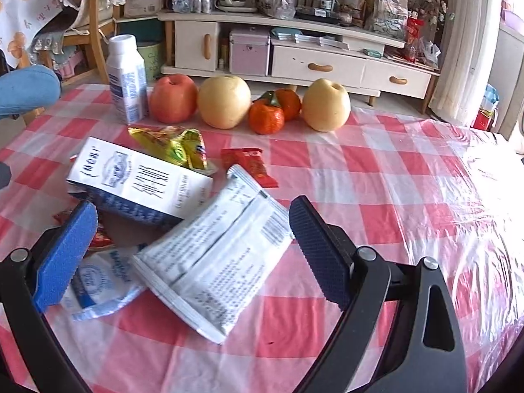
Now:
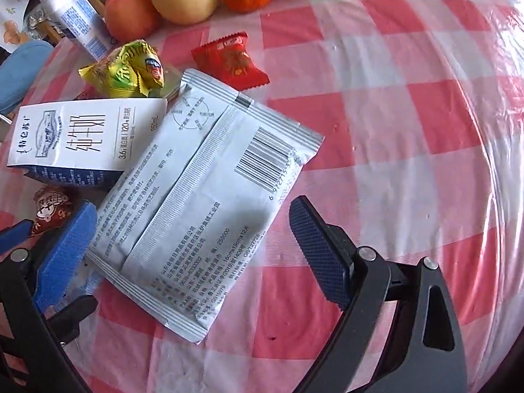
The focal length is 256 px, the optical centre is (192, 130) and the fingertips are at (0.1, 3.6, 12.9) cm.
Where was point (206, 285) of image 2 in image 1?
[235, 299]
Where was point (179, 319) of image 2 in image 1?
[207, 325]
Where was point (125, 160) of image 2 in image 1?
[180, 210]
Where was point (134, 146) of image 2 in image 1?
[188, 203]
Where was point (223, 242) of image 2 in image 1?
[249, 272]
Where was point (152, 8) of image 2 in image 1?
[193, 104]
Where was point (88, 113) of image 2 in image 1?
[155, 168]
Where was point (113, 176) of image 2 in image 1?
[169, 219]
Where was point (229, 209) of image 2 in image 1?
[255, 253]
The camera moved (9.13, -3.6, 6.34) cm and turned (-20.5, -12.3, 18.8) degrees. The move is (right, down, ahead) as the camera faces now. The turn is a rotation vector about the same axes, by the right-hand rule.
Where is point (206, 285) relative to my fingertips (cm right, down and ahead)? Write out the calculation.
In image 1: (235, 299)
Lens distortion: too large to triangulate
Estimated depth: about 11.4 cm
Right of the camera: about 0.7 cm
Down from the camera: about 7.9 cm
Offset = (right, down, depth) - fingertips = (0.7, 7.9, 11.4) - (0.1, 3.6, 12.9) = (0.6, 4.3, -1.5) cm
Between the fingers? no
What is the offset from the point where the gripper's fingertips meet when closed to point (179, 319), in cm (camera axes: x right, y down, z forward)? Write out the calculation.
In image 1: (207, 325)
Lens distortion: significant, but it mostly cancels in the depth
Without the rotation = (207, 325) rotated by (20.5, 12.3, -18.8) degrees = (298, 194)
Parallax in y = 194 - 319 = -125 px
Pixels from centre = 194 - 130 = 64 px
Depth = (focal length * move down - pixels from centre * move ahead) / parallax = (256 * (-3.6) - 64 * 6.34) / (-125) = (-921.6 - 405.76) / (-125) = -1327.36 / (-125) = 10.6 cm
Right of the camera: about -0.7 cm
Down from the camera: about 9.7 cm
Offset = (right, down, depth) - fingertips = (-0.7, 9.7, 10.6) - (0.1, 3.6, 12.9) = (-0.8, 6.1, -2.3) cm
Between the fingers? no
